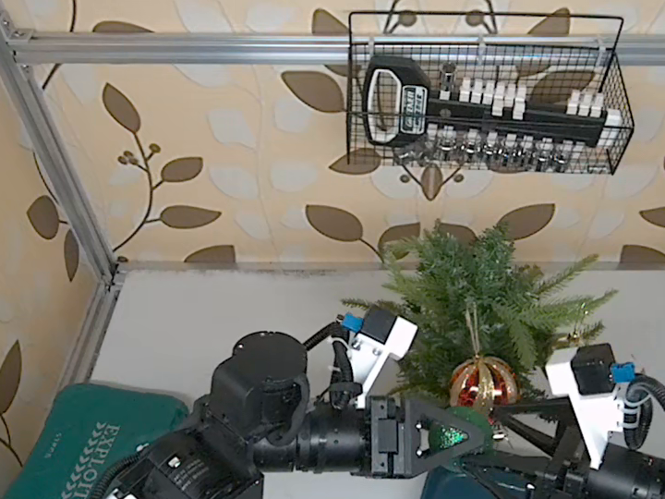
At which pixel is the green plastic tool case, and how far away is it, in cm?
(87, 432), 96.4 cm
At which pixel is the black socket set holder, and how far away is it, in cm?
(489, 120), 85.1 cm
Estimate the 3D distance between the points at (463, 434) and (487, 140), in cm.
46.7
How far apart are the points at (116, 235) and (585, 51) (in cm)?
83.6
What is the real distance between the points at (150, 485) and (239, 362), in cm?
10.9
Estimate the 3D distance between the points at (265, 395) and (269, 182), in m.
0.708
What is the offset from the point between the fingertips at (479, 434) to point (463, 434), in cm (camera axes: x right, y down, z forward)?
-1.8, -0.5, -3.3
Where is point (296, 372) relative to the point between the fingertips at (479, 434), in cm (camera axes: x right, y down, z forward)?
-14.9, -6.1, -11.3
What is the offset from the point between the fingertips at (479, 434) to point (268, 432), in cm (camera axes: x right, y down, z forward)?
-17.3, -1.6, -9.3
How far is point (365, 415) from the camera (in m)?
0.567
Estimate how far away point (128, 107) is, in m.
1.027
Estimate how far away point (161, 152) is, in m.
1.092
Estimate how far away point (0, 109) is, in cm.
96.8
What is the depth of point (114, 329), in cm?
115.5
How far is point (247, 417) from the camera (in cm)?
49.3
